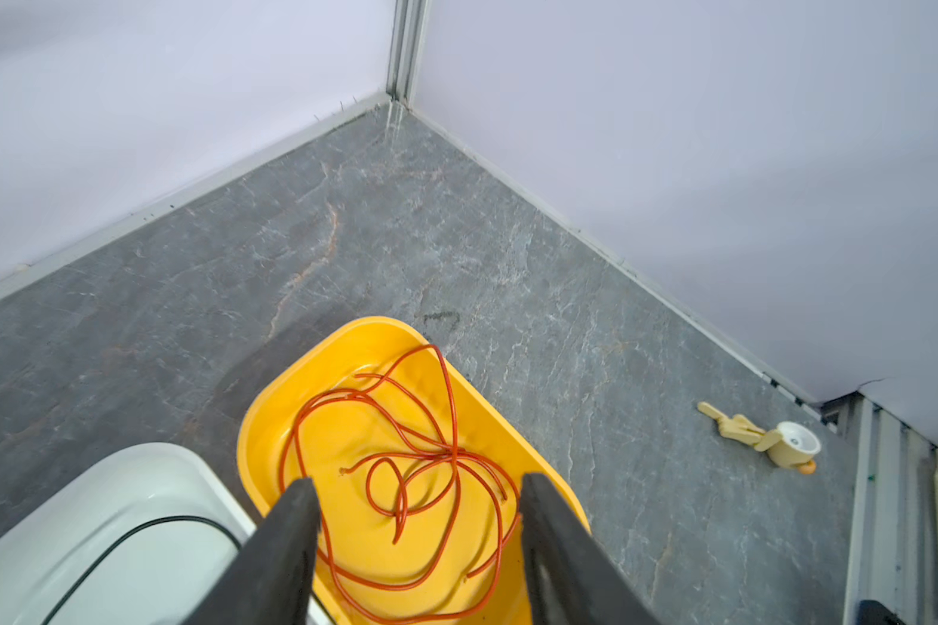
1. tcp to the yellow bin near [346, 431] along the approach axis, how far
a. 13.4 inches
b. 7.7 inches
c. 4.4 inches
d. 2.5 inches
b. 7.7 inches
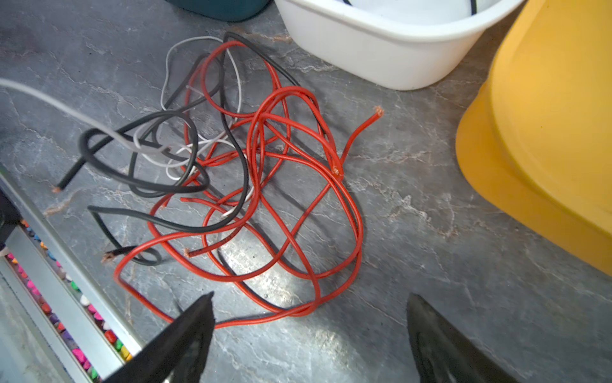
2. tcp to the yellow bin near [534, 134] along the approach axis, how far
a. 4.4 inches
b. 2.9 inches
b. 2.9 inches
